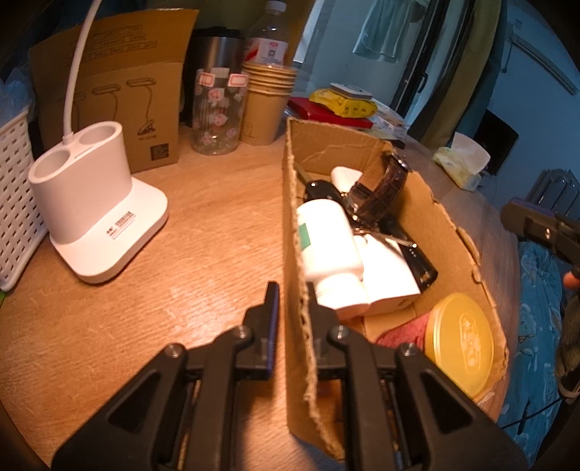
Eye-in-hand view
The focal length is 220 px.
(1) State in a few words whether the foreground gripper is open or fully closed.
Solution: Open, with a narrow gap
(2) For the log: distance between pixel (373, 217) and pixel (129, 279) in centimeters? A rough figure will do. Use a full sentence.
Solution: A straight line from pixel (373, 217) to pixel (129, 279) would be 19 cm long.
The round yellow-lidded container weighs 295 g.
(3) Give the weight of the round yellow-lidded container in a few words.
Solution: 295 g
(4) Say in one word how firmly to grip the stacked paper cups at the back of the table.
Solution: Gently
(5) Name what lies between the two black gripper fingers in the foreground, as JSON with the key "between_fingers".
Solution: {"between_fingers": "side wall of the cardboard box"}
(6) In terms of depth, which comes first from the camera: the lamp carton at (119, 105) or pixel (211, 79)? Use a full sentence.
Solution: Between pixel (211, 79) and the lamp carton at (119, 105), the nearer to the camera turns out to be the lamp carton at (119, 105).
